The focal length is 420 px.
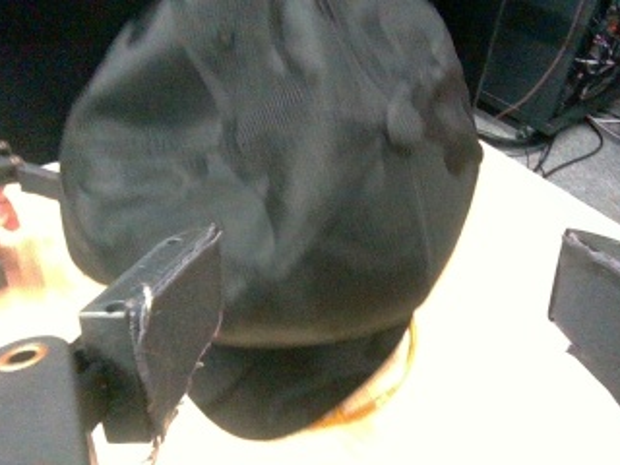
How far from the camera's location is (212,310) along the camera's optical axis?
9.3cm

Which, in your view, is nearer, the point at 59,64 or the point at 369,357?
the point at 369,357

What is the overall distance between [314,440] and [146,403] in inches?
9.33

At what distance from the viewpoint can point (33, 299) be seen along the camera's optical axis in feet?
1.207

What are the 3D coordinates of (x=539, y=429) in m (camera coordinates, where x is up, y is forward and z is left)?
(-0.135, 0.275, -0.157)

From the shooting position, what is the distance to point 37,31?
1009mm

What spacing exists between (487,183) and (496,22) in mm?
1018

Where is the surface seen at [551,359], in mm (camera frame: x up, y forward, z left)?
(-99, 311, -187)

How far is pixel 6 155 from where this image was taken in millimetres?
361

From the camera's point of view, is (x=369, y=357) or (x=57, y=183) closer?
(x=369, y=357)

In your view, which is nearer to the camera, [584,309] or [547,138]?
[584,309]

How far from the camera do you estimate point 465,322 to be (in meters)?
0.337

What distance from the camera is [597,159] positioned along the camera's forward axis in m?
1.530

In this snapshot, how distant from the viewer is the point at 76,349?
2.62 inches

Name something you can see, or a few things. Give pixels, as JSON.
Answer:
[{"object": "cap", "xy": [268, 194]}]

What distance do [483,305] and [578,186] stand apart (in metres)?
1.354

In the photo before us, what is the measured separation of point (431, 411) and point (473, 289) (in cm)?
12.1

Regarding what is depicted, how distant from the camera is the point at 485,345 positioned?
321 millimetres
